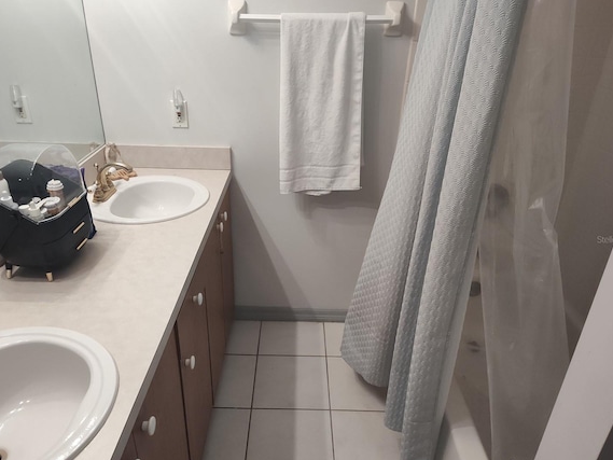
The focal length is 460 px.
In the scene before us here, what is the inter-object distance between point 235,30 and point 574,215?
136 cm

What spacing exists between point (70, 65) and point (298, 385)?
1.52 metres

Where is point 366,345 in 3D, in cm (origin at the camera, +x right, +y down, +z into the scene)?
(23, 43, 172)

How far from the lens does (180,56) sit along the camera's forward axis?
5.74ft

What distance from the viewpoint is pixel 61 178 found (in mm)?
1229

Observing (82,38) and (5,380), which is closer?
(5,380)

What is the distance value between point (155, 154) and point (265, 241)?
0.61 meters

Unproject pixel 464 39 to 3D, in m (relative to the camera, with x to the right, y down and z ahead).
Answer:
(0.35, -0.42, 1.04)

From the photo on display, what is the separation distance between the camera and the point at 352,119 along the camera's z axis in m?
1.76

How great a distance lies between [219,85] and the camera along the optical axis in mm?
1793

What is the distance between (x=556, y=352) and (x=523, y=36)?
76 cm

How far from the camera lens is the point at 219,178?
1839 mm

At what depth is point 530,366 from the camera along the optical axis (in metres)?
1.20

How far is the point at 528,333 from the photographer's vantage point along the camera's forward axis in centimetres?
117

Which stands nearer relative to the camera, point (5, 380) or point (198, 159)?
point (5, 380)

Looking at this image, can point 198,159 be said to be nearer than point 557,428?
No

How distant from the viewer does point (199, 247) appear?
133 cm

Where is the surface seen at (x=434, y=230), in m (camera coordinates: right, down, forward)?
(0.32, 0.00, 1.15)

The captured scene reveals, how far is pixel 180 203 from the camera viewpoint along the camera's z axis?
1797mm

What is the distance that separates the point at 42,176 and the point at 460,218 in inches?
42.0

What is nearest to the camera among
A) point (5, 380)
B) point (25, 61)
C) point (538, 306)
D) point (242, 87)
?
point (5, 380)

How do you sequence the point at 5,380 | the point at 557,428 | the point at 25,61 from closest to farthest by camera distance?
the point at 557,428 → the point at 5,380 → the point at 25,61

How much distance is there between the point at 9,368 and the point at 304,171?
4.02ft
